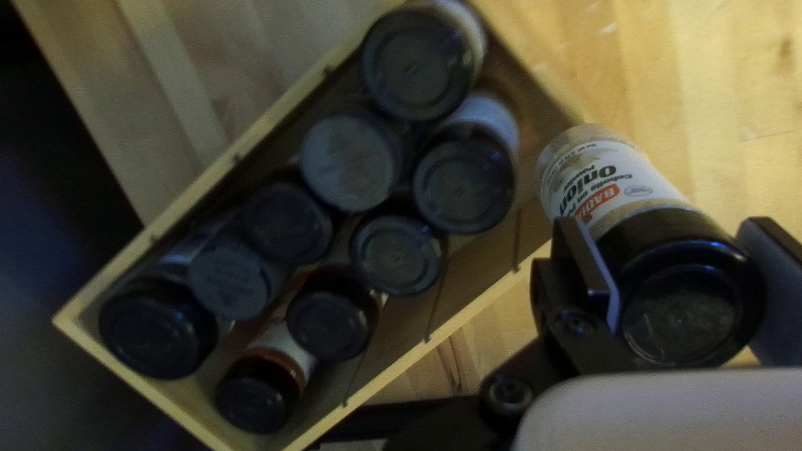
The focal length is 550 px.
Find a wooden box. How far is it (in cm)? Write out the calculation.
Pixel: (420, 318)
Edge pixels: (168, 415), (544, 50)
Size in the image = sqrt((544 - 168)**2 + (415 - 50)**2) = 524 px
Real size ~ 27.9 cm
Distance = focal length * real size / size in the image = 550 * 27.9 / 524 = 29.3 cm
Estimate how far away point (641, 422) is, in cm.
7.3
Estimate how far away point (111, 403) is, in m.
0.52
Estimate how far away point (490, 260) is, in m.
0.31
